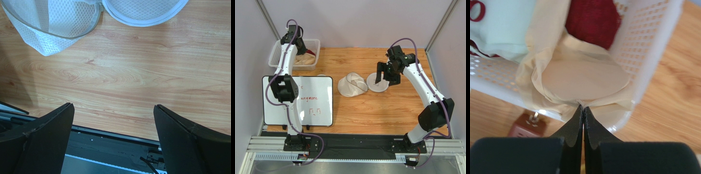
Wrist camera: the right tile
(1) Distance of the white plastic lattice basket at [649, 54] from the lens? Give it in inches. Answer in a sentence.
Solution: The camera is separated from the white plastic lattice basket at [649, 54] by 8.6 in.
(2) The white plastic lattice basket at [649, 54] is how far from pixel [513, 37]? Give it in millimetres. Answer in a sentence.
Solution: Pixel [513, 37] and the white plastic lattice basket at [649, 54] are 199 mm apart.
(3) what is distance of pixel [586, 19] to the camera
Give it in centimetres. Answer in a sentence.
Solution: The distance from the camera to pixel [586, 19] is 25.8 cm.
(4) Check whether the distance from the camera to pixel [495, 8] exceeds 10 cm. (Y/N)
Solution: Y
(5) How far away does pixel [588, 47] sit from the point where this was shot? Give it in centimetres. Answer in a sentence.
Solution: From the viewpoint of this photo, pixel [588, 47] is 26.7 cm away.
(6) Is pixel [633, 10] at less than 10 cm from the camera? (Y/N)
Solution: N
